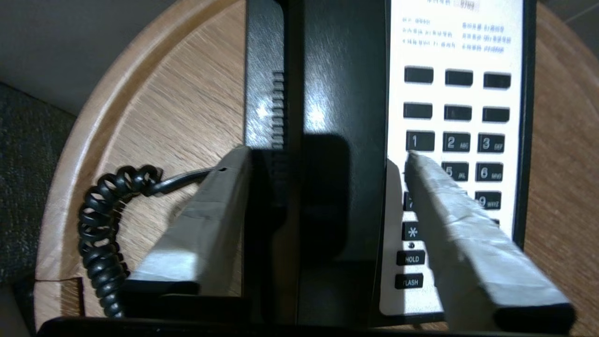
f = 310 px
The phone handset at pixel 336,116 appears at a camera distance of 11.4 centimetres.
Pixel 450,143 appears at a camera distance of 15.5 centimetres.
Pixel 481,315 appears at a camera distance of 5.3 centimetres.
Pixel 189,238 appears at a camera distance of 6.3 centimetres.
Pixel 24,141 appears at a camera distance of 39.4 centimetres.
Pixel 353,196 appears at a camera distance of 11.6 centimetres.
